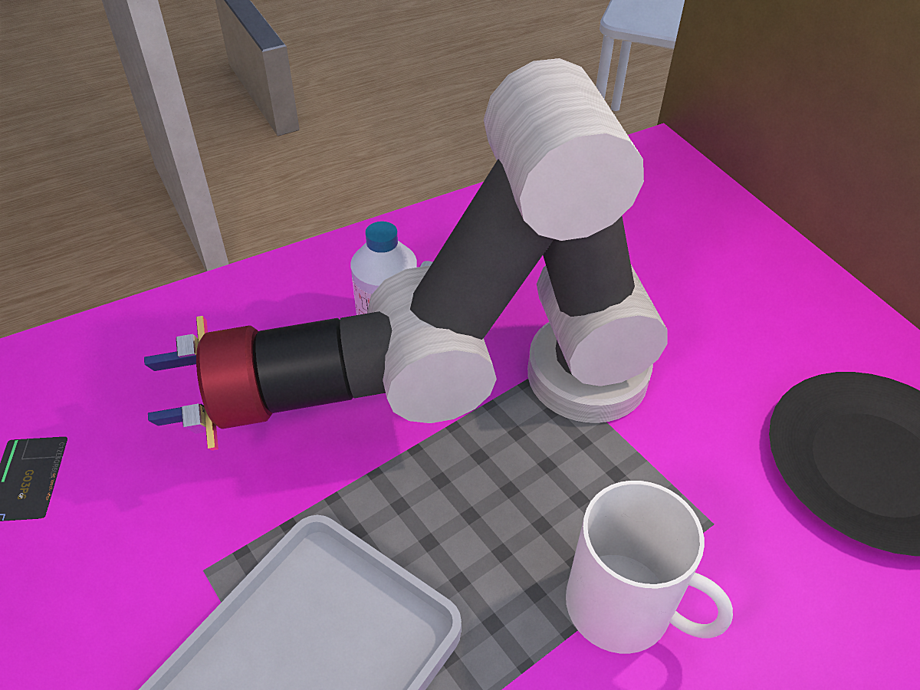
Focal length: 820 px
**Question:** Give me the direct distance from the card at 29,477 to the mug at 642,552. Give it in centimeters. Format: JSON
**Answer:** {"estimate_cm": 54.0}

**Question:** How far away does the mug at 642,552 sit from the point where this was shot, in centimeters? Format: JSON
**Answer:** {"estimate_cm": 66.6}

**Question:** Say the depth of the card at 29,477. Give it in centimeters. Format: JSON
**Answer:** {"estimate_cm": 73.0}

**Question:** Note to self: check how much farther point 378,272 is from the camera than point 589,612. Give it in centimeters. Format: JSON
**Answer:** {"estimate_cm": 15.9}

**Question:** Which has the larger depth value, point 51,106 or point 609,600? Format: JSON
**Answer:** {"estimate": "point 51,106"}

**Question:** Camera distance of point 606,504, in centimeters? Format: JSON
**Answer:** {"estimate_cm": 61.3}

**Question:** How far into the scene is point 295,640, counting from the camera, in centimeters? Format: JSON
**Answer:** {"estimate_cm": 63.2}

